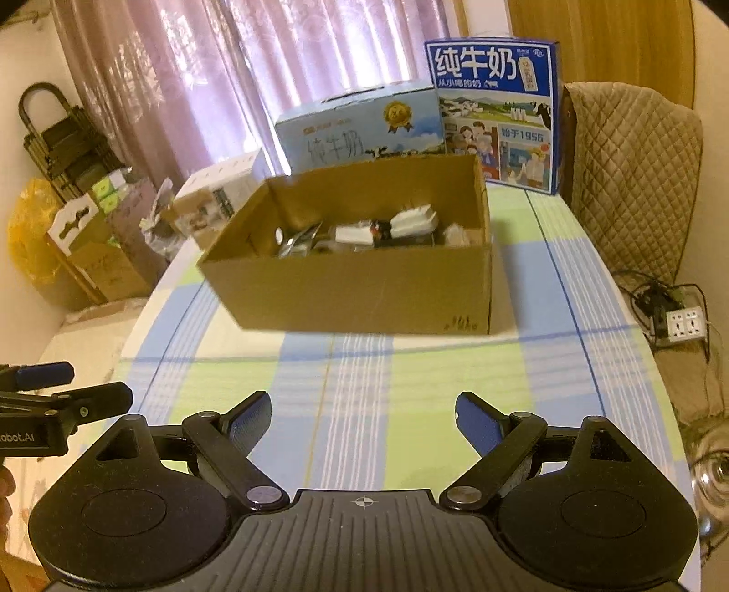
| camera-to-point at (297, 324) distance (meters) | 0.42 |
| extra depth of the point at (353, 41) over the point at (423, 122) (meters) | 0.56 |
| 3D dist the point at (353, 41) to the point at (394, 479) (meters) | 1.47 |
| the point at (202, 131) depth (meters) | 1.33 |
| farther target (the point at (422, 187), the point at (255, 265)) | point at (422, 187) |
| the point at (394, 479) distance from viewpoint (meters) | 0.28 |
